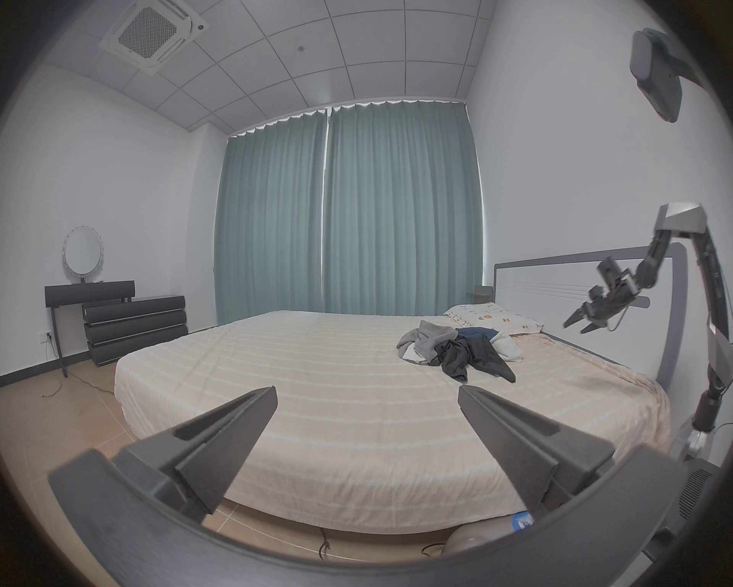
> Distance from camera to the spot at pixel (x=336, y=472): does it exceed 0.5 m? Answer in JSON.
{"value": false}
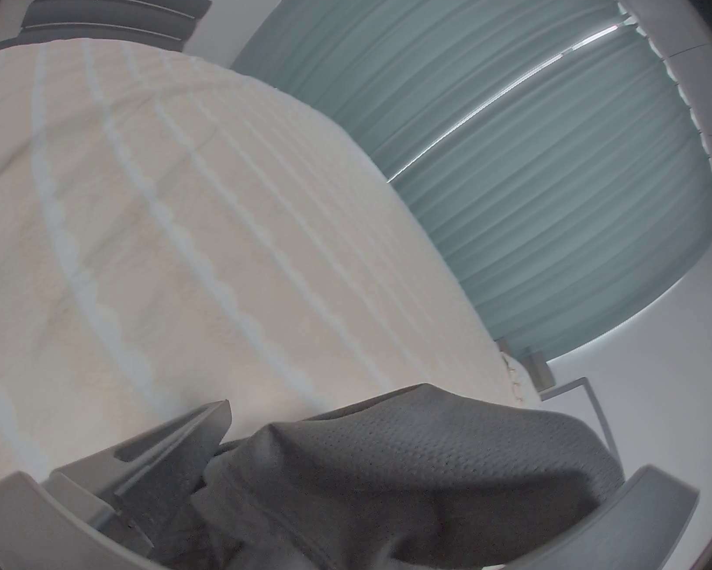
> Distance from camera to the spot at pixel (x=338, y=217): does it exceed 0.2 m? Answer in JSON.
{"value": true}
